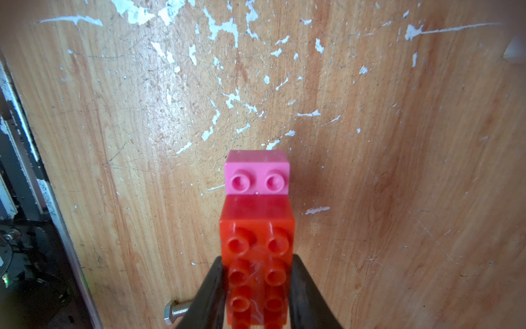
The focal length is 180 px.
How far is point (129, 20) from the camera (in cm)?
14.3
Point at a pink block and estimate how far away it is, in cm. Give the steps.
Position in the image: (256, 170)
Opposite edges: (224, 172), (289, 172)
Size in the image = 289 − 224 = 65 px
Physical size ≈ 3.3 cm
Distance = focal length × physical size / size in the image = 180 × 3.3 / 65 = 9.1 cm
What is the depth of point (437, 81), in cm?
15.2
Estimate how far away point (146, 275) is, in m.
0.240
